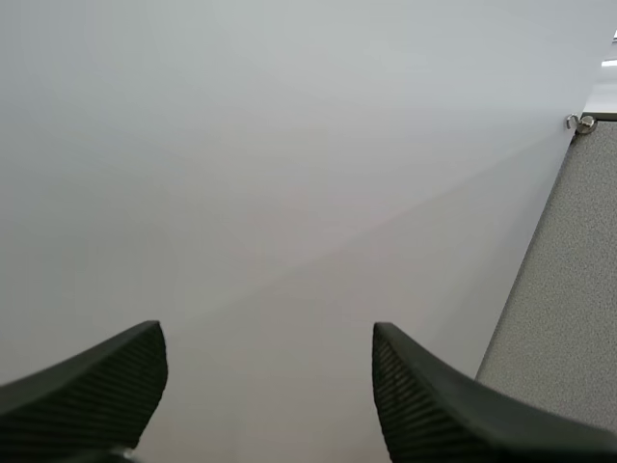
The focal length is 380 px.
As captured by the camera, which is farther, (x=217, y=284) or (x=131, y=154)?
(x=217, y=284)

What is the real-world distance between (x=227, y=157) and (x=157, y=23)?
0.13m

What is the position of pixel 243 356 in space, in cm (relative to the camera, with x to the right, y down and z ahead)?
(-7.9, 14.2, 43.8)

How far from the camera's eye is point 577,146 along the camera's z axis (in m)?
0.44

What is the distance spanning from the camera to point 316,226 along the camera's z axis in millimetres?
416

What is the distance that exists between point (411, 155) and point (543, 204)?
20.3 centimetres

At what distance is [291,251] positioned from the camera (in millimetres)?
417

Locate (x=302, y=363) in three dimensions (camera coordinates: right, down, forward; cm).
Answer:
(-1.1, 15.8, 46.0)

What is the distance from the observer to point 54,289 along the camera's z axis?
36.6 cm

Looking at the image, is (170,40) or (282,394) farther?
(282,394)

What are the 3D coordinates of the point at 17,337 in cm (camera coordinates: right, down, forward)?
(-29.4, 10.2, 37.1)

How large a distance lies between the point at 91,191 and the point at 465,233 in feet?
1.37

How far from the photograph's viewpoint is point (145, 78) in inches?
13.39

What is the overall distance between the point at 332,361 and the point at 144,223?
0.28 metres

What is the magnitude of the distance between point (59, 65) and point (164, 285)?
22.3 cm

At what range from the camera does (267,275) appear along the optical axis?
0.42 m

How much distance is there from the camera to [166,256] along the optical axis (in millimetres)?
384

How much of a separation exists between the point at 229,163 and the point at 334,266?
16.4 centimetres

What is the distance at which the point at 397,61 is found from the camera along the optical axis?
0.39 metres

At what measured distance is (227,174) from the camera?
379mm

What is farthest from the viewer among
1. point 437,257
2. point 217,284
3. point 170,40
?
point 437,257

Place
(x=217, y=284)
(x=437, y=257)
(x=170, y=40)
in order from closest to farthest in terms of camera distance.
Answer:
(x=170, y=40) < (x=217, y=284) < (x=437, y=257)

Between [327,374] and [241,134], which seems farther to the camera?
[327,374]
